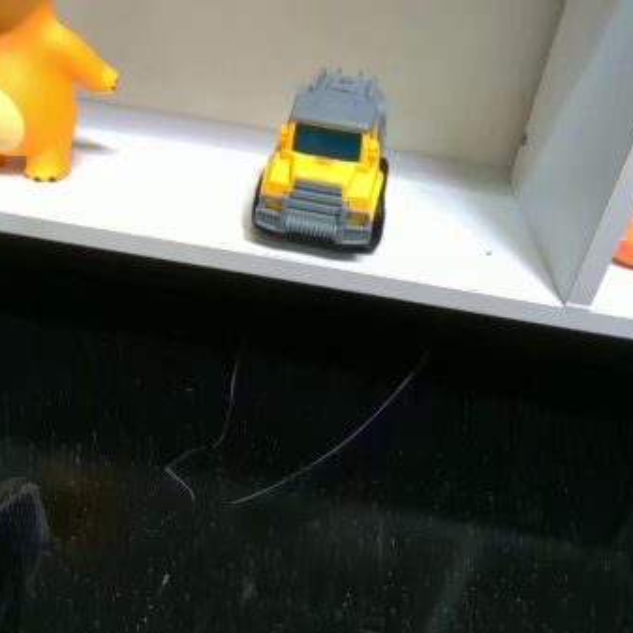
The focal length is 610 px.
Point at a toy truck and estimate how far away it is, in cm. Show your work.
Position in the image: (322, 158)
Opposite edges: (276, 145), (385, 169)
Apparent span = sqrt((385 - 276)^2 + (169 - 145)^2) = 112 px
Actual span ≈ 5.3 cm
Distance from the camera = focal length * actual span / apparent span = 610 * 5.3 / 112 = 28.9 cm
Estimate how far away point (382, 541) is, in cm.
28.1
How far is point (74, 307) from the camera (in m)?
0.41
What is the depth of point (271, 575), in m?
0.26
